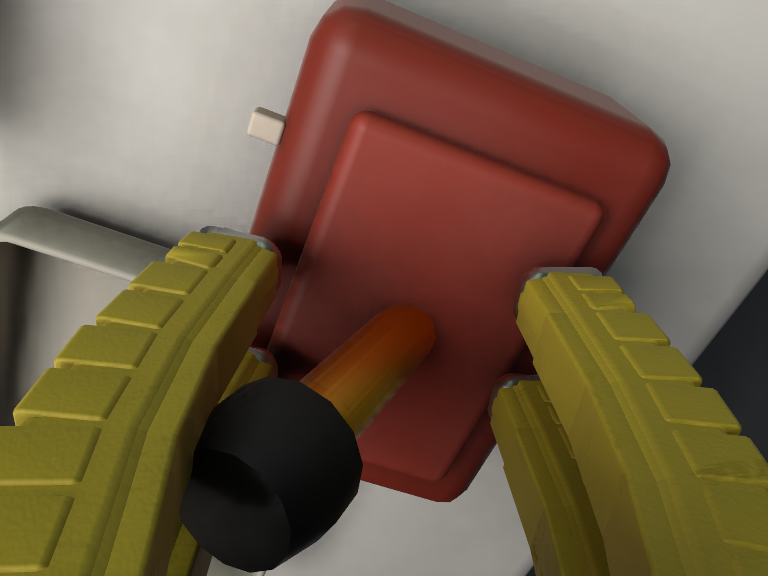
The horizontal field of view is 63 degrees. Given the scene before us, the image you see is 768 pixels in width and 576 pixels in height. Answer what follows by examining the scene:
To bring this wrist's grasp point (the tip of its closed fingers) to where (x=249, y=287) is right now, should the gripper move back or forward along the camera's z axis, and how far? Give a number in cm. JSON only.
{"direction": "back", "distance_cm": 2.7}

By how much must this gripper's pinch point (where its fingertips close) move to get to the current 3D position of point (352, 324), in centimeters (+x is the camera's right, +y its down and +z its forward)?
(-1.0, -0.4, 1.0)

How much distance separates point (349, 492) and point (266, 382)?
0.023 m

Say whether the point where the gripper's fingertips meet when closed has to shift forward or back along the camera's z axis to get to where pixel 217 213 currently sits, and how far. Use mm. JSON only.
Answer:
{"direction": "forward", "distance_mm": 61}

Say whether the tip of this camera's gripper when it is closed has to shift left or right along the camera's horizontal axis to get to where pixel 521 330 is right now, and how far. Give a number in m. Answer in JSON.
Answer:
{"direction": "right", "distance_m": 0.028}

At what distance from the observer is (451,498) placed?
7.75 inches

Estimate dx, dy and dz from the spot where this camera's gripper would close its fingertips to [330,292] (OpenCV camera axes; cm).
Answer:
(-1.5, -1.2, 0.5)

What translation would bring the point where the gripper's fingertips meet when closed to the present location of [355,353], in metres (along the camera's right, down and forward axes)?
(-0.008, 0.001, -0.018)

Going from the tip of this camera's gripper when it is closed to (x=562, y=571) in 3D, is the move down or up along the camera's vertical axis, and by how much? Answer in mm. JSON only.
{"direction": "down", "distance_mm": 36}

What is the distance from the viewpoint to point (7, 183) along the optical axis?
203mm

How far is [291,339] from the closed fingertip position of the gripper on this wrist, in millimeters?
28

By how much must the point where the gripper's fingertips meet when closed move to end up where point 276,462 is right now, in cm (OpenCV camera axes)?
(-1.7, 1.3, -5.5)

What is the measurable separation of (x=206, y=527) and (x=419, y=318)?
73 millimetres

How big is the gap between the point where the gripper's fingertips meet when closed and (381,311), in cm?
1.1

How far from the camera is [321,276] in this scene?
149 mm

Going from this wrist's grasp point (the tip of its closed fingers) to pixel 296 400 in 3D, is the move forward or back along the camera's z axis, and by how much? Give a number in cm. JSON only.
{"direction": "back", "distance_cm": 4.6}

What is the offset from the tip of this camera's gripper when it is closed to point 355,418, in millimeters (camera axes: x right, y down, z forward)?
(-7, 11, -30)

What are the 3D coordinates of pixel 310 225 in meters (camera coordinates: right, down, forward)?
(-0.018, -0.015, 0.149)

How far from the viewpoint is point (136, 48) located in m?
0.182

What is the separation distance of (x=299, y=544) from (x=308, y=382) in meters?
0.031
